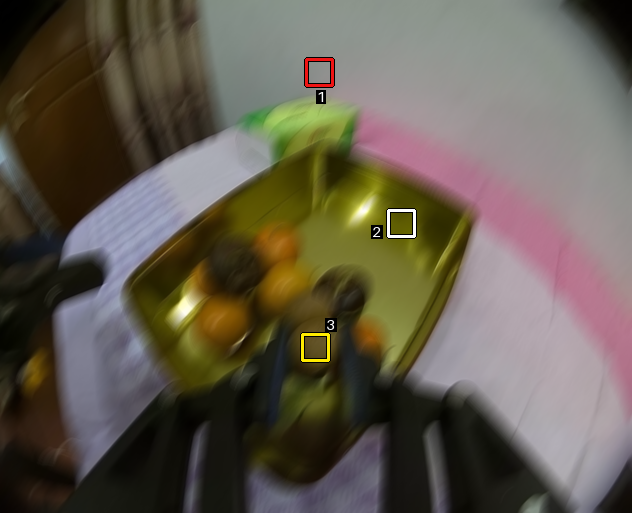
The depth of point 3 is 4 inches.
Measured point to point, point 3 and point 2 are 7 inches apart.
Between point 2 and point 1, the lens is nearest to point 2.
